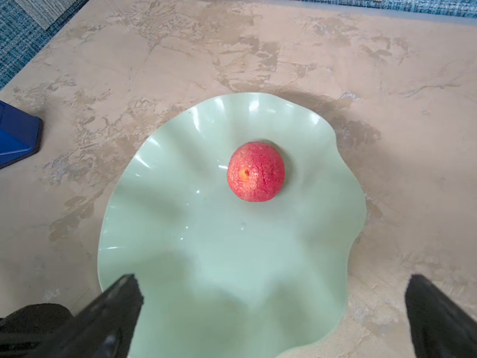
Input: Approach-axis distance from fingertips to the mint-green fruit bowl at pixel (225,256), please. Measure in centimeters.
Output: approx. 13.1 cm
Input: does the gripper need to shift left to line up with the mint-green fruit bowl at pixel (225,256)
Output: yes
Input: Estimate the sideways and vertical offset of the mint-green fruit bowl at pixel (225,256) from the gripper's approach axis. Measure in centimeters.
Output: left: 4.5 cm / down: 13.2 cm
